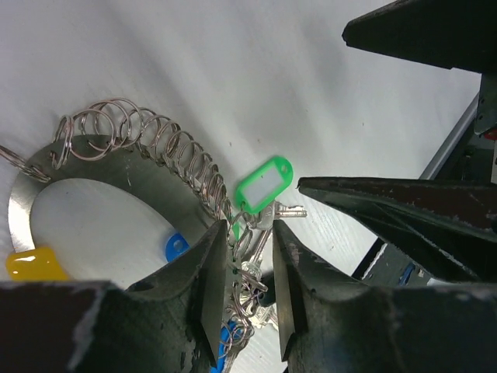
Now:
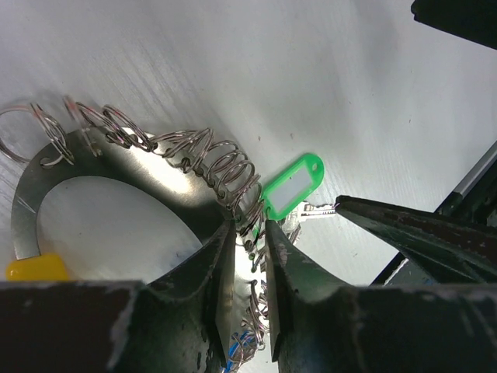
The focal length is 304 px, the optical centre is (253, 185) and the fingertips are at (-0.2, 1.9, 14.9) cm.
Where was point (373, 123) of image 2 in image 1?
[330, 126]
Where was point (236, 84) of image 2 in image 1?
[207, 99]
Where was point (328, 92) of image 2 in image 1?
[287, 103]
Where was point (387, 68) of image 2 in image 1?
[336, 81]
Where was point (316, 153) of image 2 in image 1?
[284, 156]
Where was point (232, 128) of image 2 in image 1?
[207, 136]
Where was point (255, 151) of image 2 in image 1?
[229, 155]
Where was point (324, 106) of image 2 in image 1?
[285, 114]
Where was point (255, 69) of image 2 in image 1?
[222, 86]
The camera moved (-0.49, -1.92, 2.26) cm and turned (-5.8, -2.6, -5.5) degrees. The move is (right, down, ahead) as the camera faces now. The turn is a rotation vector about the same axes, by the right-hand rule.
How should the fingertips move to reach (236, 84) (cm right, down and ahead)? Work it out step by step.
Same point in image 1: (207, 99)
Lens distortion: small
With the camera's turn undone = (207, 99) rotated by (5.8, 2.6, 5.5) degrees = (230, 62)
Parallax in y = 62 - 84 = -22 px
Pixels from centre = 62 - 185 = -123 px
Depth = (focal length * move down - pixels from centre * move ahead) / parallax = (304 * (-1.92) - (-123) * 2.26) / (-22) = (-583.68 - (-277.98)) / (-22) = -305.7 / (-22) = 13.9 cm
Right of the camera = (x - centre x) * depth / focal length = (236 - 253) * 13.9 / 304 = -0.8 cm
Down from the camera = (y - centre y) * depth / focal length = (84 - 185) * 13.9 / 304 = -4.6 cm
From the fingertips = (right, down, depth) - fingertips = (-0.8, -4.6, 13.9) - (-0.2, 1.9, 14.9) = (-0.6, -6.5, -1.0) cm
Is that point where the fingertips would close? no
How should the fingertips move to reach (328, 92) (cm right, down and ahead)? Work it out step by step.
Same point in image 1: (287, 103)
Lens distortion: small
With the camera's turn undone = (287, 103) rotated by (5.8, 2.6, 5.5) degrees = (312, 73)
Parallax in y = 73 - 92 = -19 px
Pixels from centre = 73 - 185 = -112 px
Depth = (focal length * move down - pixels from centre * move ahead) / parallax = (304 * (-1.92) - (-112) * 2.26) / (-19) = (-583.68 - (-253.12)) / (-19) = -330.56 / (-19) = 17.4 cm
Right of the camera = (x - centre x) * depth / focal length = (328 - 253) * 17.4 / 304 = 4.3 cm
Down from the camera = (y - centre y) * depth / focal length = (92 - 185) * 17.4 / 304 = -5.3 cm
From the fingertips = (right, down, depth) - fingertips = (4.3, -5.3, 17.4) - (-0.2, 1.9, 14.9) = (4.5, -7.2, 2.5) cm
Is that point where the fingertips would close? no
